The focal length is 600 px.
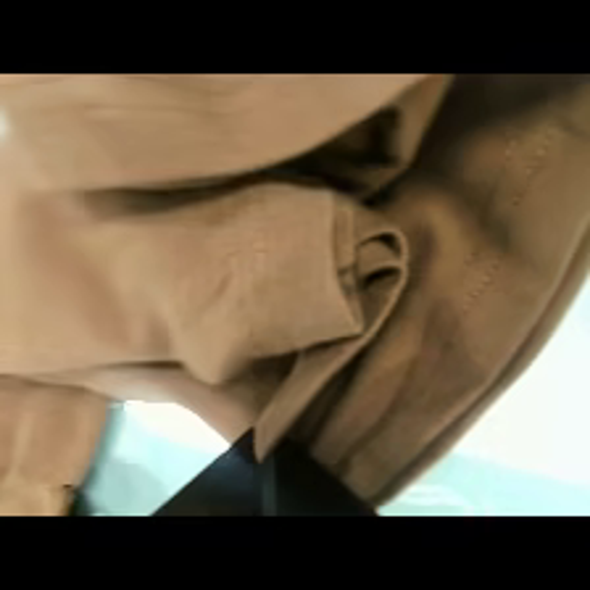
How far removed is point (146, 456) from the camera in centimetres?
27.5

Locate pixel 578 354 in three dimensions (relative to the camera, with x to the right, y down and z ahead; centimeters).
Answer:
(8.5, 0.7, 15.9)

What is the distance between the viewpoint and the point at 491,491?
0.622 ft

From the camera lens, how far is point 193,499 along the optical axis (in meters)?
0.139

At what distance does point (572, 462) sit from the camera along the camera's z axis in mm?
172

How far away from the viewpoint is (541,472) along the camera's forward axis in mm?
178

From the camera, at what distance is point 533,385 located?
17.0 cm

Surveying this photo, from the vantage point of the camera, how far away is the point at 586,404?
163mm

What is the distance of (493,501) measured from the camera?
0.625ft

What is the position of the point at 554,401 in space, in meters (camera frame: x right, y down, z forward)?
(0.083, 0.021, 0.168)

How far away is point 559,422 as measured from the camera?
0.556 ft

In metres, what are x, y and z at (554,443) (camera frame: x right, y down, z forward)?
(0.085, 0.033, 0.173)
